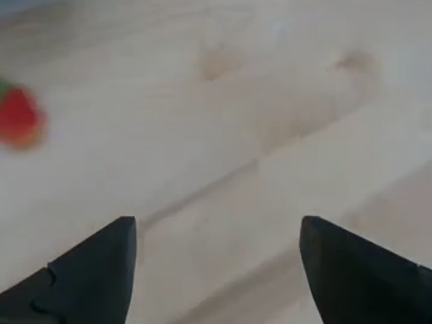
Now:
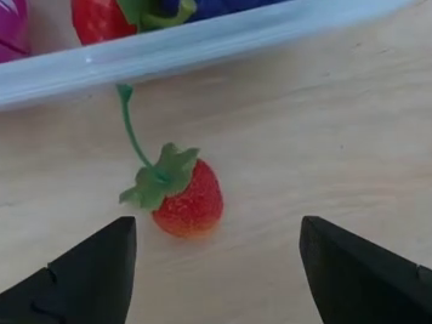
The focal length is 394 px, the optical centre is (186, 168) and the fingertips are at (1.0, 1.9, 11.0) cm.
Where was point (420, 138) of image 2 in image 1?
[185, 54]
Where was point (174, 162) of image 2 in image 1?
out of view
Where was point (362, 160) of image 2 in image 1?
[145, 73]
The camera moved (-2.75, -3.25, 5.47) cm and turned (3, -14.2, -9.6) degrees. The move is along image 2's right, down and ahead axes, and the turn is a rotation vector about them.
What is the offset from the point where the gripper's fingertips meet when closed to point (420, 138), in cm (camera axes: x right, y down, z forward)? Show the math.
Same point in image 1: (185, 54)
Lens distortion: small
With the camera's turn undone = (185, 54) rotated by (-3, 14.2, 9.6) degrees = (302, 82)
Shift in x = 302 - 420 = -118 px
Pixels from centre = 302 - 186 = 116 px
Depth = (focal length × move right - pixels from centre × move ahead) / shift = (394 × (-2.75) - 116 × 5.47) / (-118) = (-1083.5 - 634.52) / (-118) = -1718.02 / (-118) = 14.6 cm
Right of the camera = (x - centre x) × depth / focal length = (420 - 186) × 14.6 / 394 = 8.7 cm
Down from the camera = (y - centre y) × depth / focal length = (138 - 168) × 14.6 / 394 = -1.1 cm
From the fingertips = (right, down, depth) - fingertips = (8.7, -1.1, 14.6) - (1.0, 1.9, 11.0) = (7.7, -3.0, 3.6) cm
Between the fingers? no
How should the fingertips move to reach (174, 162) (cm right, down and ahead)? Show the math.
Same point in image 1: out of view, so can't triangulate
Depth ≈ 12.9 cm
Right of the camera = (x - centre x) × depth / focal length = (174 - 186) × 12.9 / 394 = -0.4 cm
Down from the camera = (y - centre y) × depth / focal length = (162 - 168) × 12.9 / 394 = -0.2 cm
From the fingertips = (right, down, depth) - fingertips = (-0.4, -0.2, 12.9) - (1.0, 1.9, 11.0) = (-1.4, -2.1, 1.9) cm
Between the fingers? no
